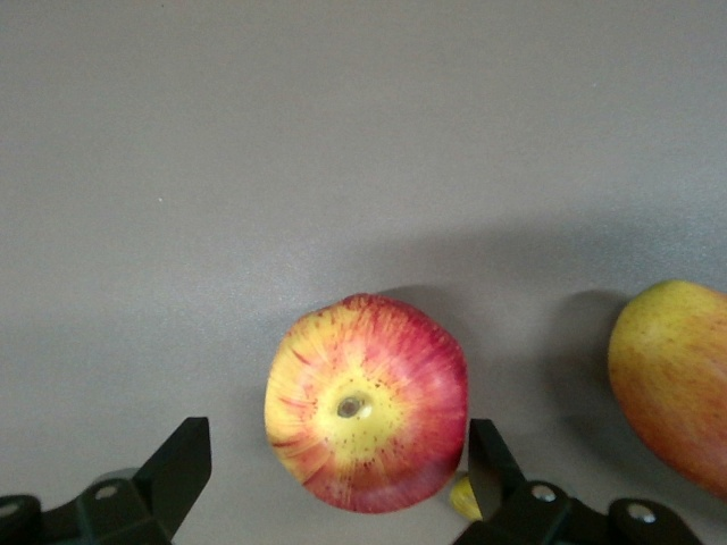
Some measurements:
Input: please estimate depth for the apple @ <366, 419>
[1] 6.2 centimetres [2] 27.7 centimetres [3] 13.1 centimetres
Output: [3] 13.1 centimetres
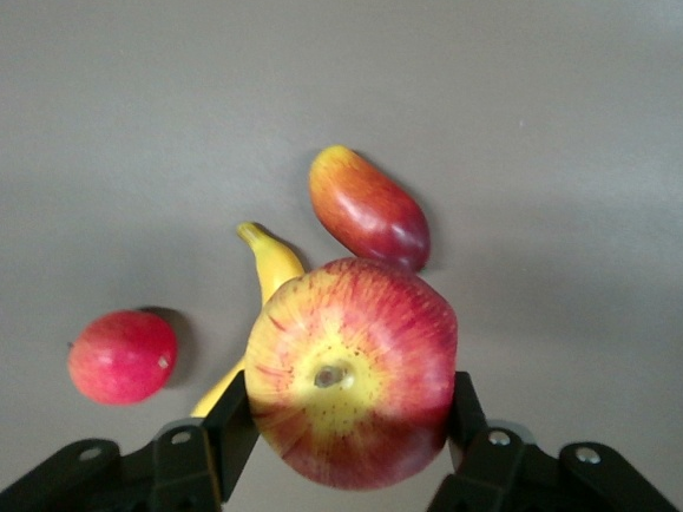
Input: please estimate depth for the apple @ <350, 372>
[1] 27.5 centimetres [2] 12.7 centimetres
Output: [2] 12.7 centimetres
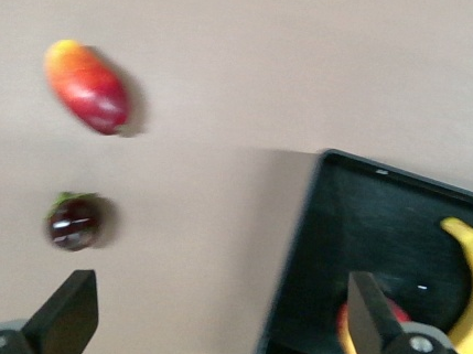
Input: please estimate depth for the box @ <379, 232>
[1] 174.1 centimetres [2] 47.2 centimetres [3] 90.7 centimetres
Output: [2] 47.2 centimetres
